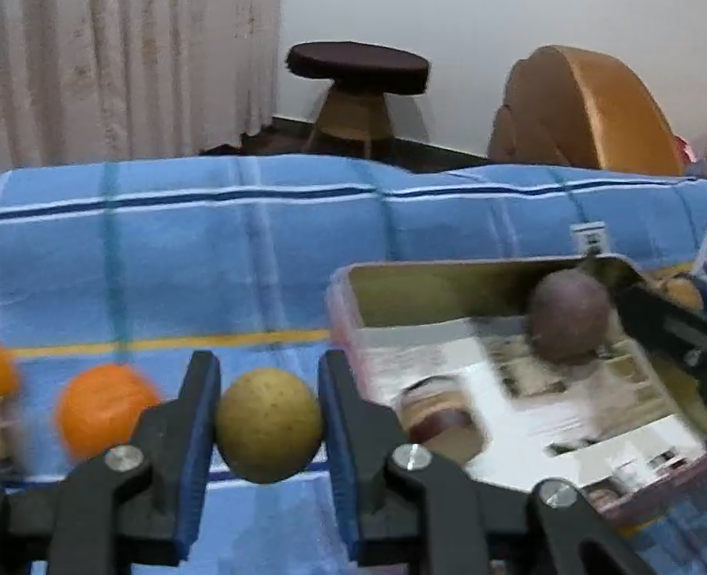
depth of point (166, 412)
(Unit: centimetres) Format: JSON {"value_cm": 9.2}
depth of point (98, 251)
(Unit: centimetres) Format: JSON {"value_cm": 23.0}
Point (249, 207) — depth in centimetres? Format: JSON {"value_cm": 25.9}
